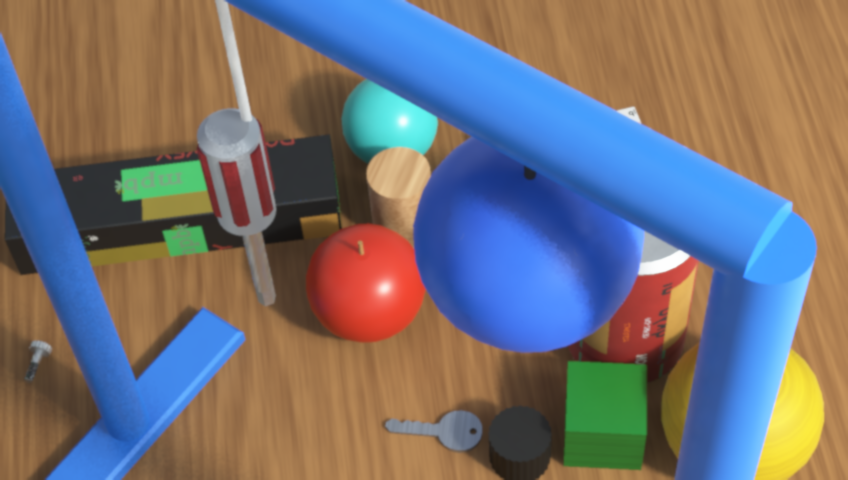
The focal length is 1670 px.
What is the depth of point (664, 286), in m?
0.829
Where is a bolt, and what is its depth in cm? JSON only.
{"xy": [38, 353], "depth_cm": 93.4}
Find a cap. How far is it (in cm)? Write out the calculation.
Location: (520, 443)
Edge pixels: (489, 442), (550, 442)
Apparent size = 550 - 489 = 61 px
True size ≈ 3.2 cm
Distance from the camera = focal length * true size / apparent size = 1670 * 3.2 / 61 = 87.6 cm
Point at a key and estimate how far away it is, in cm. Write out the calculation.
Location: (445, 430)
Edge pixels: (390, 432), (481, 432)
Apparent size = 481 - 390 = 91 px
True size ≈ 4.9 cm
Distance from the camera = focal length * true size / apparent size = 1670 * 4.9 / 91 = 89.9 cm
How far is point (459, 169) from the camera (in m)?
0.465
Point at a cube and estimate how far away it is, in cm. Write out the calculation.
Location: (605, 415)
Edge pixels: (603, 467), (608, 363)
Apparent size = sqrt((608 - 603)^2 + (467 - 363)^2) = 104 px
True size ≈ 5.6 cm
Distance from the camera = focal length * true size / apparent size = 1670 * 5.6 / 104 = 89.9 cm
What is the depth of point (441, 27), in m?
0.438
